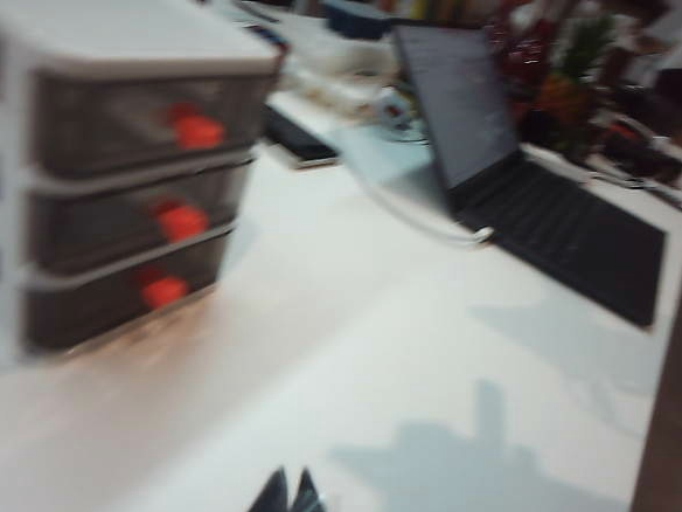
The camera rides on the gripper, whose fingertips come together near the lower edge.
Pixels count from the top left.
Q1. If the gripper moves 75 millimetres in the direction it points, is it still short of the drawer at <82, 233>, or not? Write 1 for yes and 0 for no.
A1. 1

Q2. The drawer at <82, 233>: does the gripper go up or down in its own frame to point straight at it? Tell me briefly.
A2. You'd move down.

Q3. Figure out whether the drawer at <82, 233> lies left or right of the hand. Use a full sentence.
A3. Aligning the TCP with the drawer at <82, 233> requires a shift to the left.

